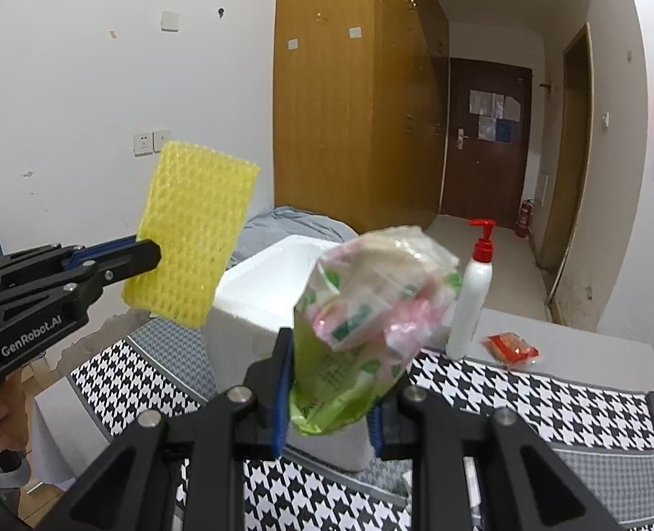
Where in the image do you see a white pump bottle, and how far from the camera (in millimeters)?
(472, 298), 350 millimeters

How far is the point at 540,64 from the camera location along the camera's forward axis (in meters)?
2.301

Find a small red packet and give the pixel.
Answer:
(509,350)

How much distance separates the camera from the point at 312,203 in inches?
64.06

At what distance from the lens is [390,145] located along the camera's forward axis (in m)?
1.572

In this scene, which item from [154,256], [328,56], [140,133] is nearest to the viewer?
[154,256]

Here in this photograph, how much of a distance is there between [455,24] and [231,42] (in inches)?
124.74

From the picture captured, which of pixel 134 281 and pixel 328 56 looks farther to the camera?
pixel 328 56

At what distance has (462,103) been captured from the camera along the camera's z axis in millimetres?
3034

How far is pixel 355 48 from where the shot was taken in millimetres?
1165

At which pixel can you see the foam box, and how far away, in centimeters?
(266, 288), 32.0 centimeters

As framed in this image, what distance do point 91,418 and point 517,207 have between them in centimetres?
403.4

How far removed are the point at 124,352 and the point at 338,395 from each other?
0.448 m

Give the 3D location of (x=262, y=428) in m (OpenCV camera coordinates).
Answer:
(-0.016, 0.042, 0.068)

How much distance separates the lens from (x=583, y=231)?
134.9 cm

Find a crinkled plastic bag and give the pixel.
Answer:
(370, 318)

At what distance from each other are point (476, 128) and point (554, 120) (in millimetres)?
1105

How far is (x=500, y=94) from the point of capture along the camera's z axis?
2.743 m

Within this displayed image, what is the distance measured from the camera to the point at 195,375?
1.188 feet

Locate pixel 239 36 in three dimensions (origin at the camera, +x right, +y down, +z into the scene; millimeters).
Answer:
(-427, -1111, 1126)

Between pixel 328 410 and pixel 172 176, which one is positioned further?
pixel 172 176

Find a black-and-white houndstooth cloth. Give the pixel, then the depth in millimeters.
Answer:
(524,397), 314 millimeters
